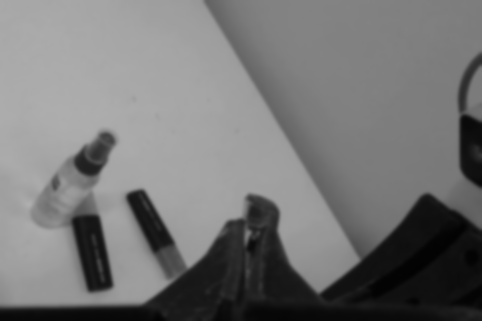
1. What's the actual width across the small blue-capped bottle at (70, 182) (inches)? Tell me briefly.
The small blue-capped bottle at (70, 182): about 1.2 inches.
